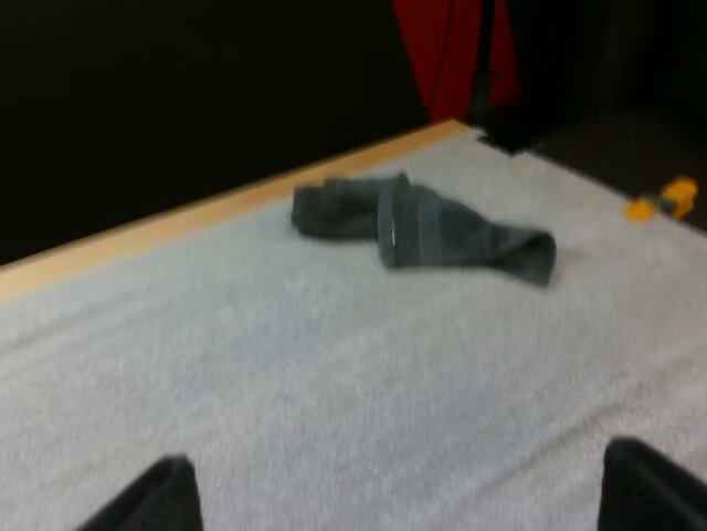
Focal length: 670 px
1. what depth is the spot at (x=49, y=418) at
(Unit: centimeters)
Roughly 52.8 centimeters.
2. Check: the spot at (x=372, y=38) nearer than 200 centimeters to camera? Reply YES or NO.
YES.
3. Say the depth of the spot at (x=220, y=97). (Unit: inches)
Roughly 38.4 inches.
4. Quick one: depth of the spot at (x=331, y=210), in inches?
Roughly 28.1 inches.
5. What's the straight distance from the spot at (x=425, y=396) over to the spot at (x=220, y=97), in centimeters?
Roughly 62.0 centimeters.
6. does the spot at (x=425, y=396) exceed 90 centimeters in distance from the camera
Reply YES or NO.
NO.
